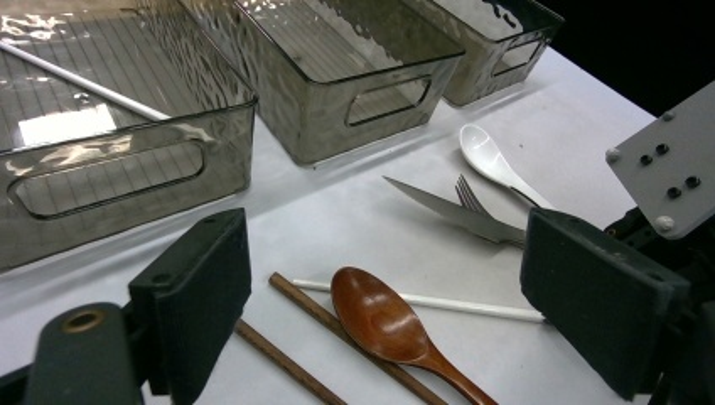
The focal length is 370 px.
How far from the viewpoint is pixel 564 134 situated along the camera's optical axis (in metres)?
0.404

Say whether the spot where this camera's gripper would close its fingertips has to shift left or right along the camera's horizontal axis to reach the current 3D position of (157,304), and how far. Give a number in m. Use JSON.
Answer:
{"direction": "left", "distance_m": 0.043}

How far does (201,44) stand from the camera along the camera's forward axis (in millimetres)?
243

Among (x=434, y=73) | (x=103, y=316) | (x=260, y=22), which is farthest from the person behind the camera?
(x=260, y=22)

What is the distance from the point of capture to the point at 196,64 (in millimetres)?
264

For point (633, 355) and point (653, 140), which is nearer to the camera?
point (633, 355)

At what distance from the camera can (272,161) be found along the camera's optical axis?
11.02 inches

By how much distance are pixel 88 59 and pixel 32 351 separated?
0.773 ft

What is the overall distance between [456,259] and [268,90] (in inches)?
7.28

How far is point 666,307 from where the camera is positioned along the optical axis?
0.061m

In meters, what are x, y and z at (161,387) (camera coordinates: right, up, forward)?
(-0.036, -0.034, 0.067)

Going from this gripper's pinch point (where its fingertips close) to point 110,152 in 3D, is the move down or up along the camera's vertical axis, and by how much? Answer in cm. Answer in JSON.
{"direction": "up", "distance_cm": 3.1}

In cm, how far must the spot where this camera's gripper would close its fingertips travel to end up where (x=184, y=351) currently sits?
6.6

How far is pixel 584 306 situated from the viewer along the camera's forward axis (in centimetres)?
7.6

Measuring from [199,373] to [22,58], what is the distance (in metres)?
0.341

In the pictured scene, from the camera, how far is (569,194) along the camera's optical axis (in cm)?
34.0

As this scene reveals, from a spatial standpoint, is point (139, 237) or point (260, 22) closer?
point (139, 237)

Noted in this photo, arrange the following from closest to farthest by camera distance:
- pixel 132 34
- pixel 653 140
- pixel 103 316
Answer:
pixel 103 316 < pixel 653 140 < pixel 132 34

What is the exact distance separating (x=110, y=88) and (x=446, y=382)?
0.319m

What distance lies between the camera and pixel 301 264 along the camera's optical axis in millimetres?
232

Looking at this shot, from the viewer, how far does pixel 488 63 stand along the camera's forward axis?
1.141ft

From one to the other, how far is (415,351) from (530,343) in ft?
0.285

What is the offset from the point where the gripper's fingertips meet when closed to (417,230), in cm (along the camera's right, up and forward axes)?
(3.5, -1.3, 15.8)

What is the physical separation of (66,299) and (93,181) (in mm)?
78

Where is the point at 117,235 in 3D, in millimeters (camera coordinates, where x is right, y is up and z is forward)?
(-142, -19, 215)

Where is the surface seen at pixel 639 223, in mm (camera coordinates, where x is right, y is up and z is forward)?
(163, -12, 209)

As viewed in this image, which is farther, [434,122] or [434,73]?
[434,122]
